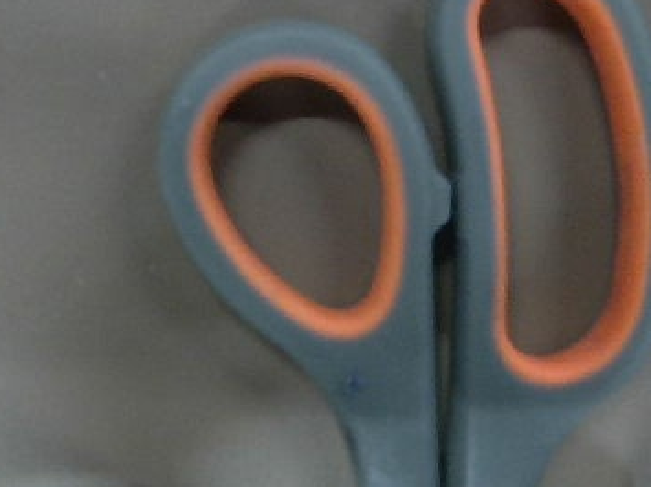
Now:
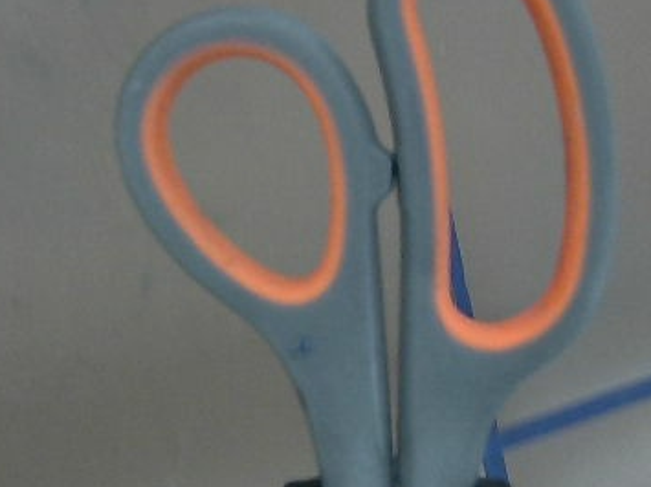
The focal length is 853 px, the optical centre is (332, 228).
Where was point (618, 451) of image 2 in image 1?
out of view
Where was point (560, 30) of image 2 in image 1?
moved
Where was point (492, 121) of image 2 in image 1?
out of view
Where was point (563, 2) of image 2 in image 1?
moved
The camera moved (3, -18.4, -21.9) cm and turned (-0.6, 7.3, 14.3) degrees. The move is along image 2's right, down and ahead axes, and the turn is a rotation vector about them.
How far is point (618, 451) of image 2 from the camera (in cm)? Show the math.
Match in image 1: out of view, so can't triangulate
Estimated depth ≈ 38.9 cm
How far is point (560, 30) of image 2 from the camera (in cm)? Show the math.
Match in image 1: it moved, so can't triangulate
Estimated depth ≈ 14.1 cm
